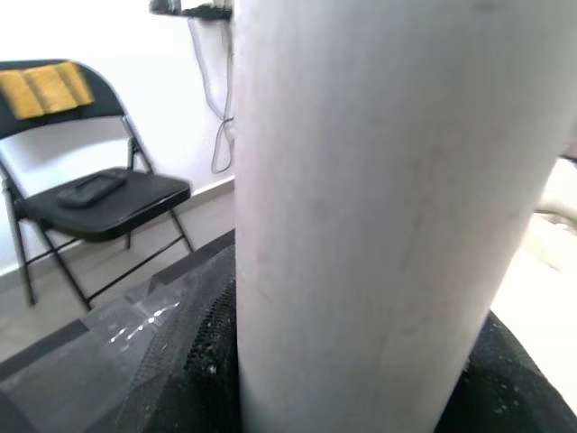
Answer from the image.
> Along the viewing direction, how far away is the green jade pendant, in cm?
Not visible
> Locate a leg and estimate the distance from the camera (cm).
column 379, row 207, 4.8 centimeters
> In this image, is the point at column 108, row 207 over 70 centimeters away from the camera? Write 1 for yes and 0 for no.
1
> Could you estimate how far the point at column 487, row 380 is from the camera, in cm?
Approximately 5.8 centimeters
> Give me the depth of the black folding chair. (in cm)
Approximately 96.8 centimeters
